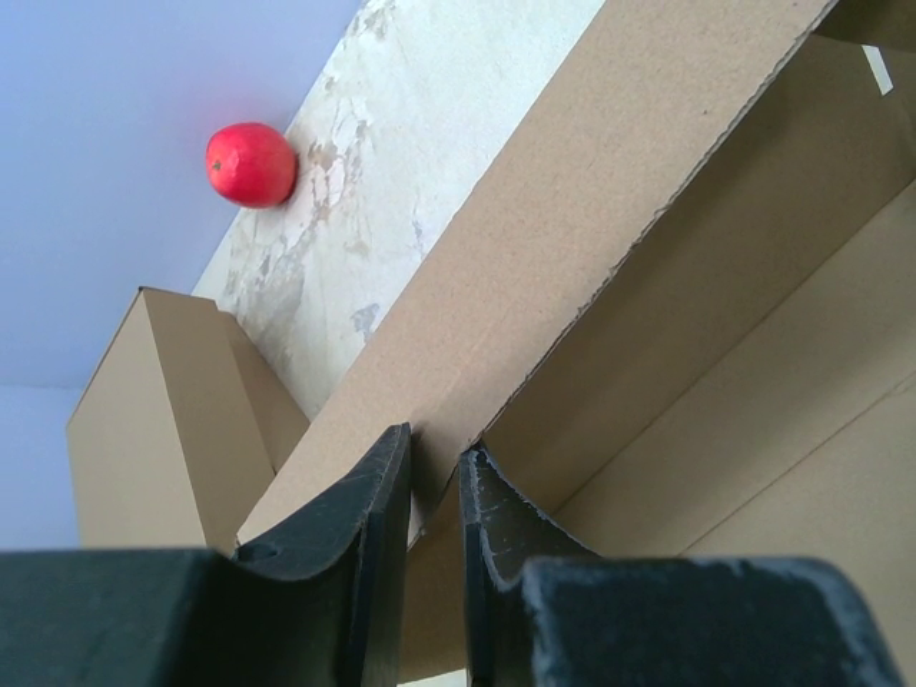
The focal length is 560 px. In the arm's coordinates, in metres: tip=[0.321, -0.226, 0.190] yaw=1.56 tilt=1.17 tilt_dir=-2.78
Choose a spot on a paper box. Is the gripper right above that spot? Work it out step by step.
Paper box: at (663, 308)
Going straight down, the gripper lands at: (670, 446)
Offset right in the image ≈ 0.023 m
Offset up in the image ≈ 0.054 m
Image right, in the arm's axes = (cos(yaw), sin(yaw)) = (cos(1.56), sin(1.56)) = (0.011, 1.000)
Image up, in the arm's axes = (-sin(yaw), cos(yaw)) = (-1.000, 0.011)
Move = offset right × image right + offset up × image up = 0.023 × (0.011, 1.000) + 0.054 × (-1.000, 0.011) = (-0.054, 0.024) m
Target = tip + move = (0.321, -0.226) + (-0.054, 0.024) = (0.267, -0.202) m
Distance to move = √((-0.054)² + 0.024²) = 0.059 m
Lined up (within 0.02 m)? 0.059 ≥ 0.02, so no
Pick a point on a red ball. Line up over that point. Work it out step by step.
Red ball: at (249, 156)
Going straight down, the gripper lands at: (670, 446)
Offset right in the image ≈ -0.332 m
Offset up in the image ≈ 0.252 m
Image right, in the arm's axes = (cos(yaw), sin(yaw)) = (cos(1.56), sin(1.56)) = (0.011, 1.000)
Image up, in the arm's axes = (-sin(yaw), cos(yaw)) = (-1.000, 0.011)
Move = offset right × image right + offset up × image up = -0.332 × (0.011, 1.000) + 0.252 × (-1.000, 0.011) = (-0.256, -0.329) m
Target = tip + move = (0.321, -0.226) + (-0.256, -0.329) = (0.065, -0.555) m
Distance to move = √((-0.256)² + (-0.329)²) = 0.417 m
Lined up already (within 0.02 m)? 0.417 ≥ 0.02, so no
